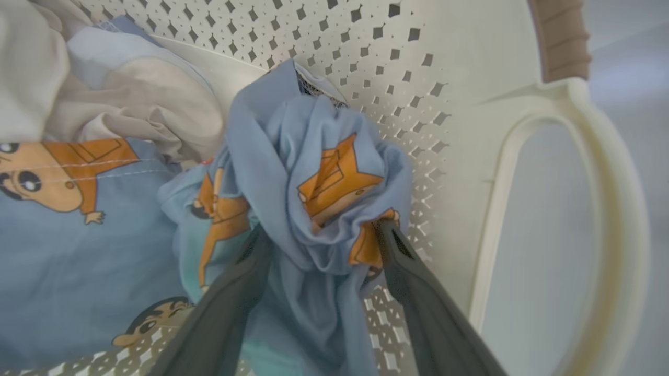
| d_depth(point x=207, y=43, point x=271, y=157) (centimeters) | 6 |
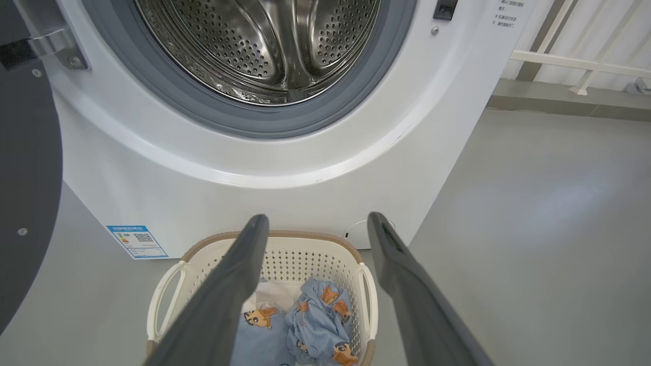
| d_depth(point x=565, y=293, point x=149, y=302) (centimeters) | 7 |
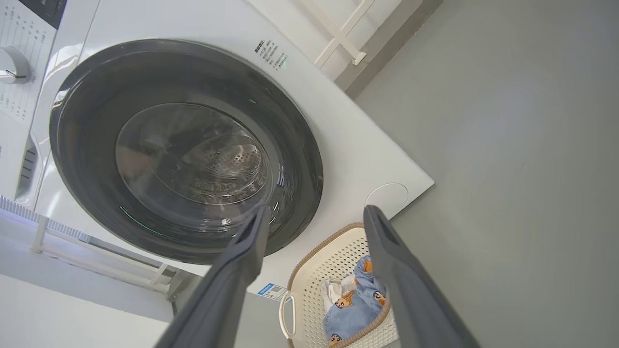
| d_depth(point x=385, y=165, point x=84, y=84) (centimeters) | 16 |
